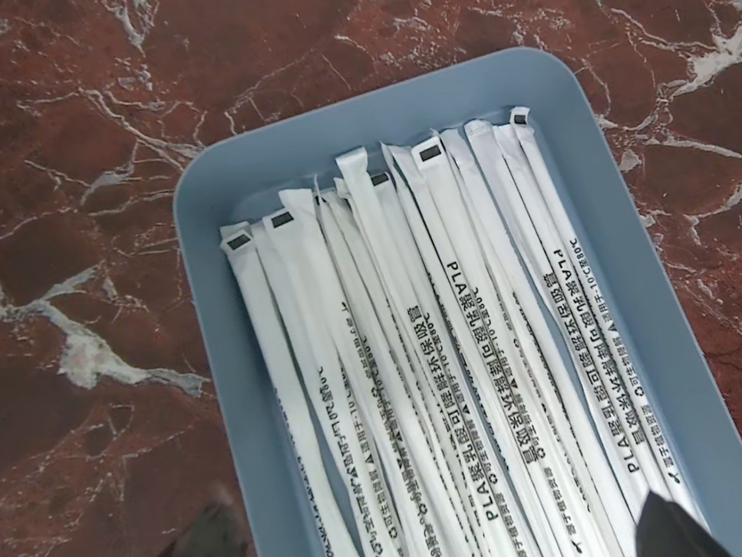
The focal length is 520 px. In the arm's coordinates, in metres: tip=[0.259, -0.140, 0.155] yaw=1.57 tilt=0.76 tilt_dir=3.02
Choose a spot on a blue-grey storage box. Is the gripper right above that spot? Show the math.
Blue-grey storage box: at (229, 187)
Going straight down, the gripper lands at: (406, 451)
Error right in the image: about -0.084 m
Error up in the image: about 0.108 m
Image right, in the arm's axes = (cos(yaw), sin(yaw)) = (cos(1.57), sin(1.57)) = (0.001, 1.000)
Image up, in the arm's axes = (-sin(yaw), cos(yaw)) = (-1.000, 0.001)
Move = error right * image right + error up * image up = -0.084 * (0.001, 1.000) + 0.108 * (-1.000, 0.001) = (-0.108, -0.084) m
Target = tip + move = (0.259, -0.140) + (-0.108, -0.084) = (0.151, -0.224) m
Distance to move = sqrt((-0.108)^2 + (-0.084)^2) = 0.137 m
Lined up (within 0.02 m)? 0.137 >= 0.02, so no
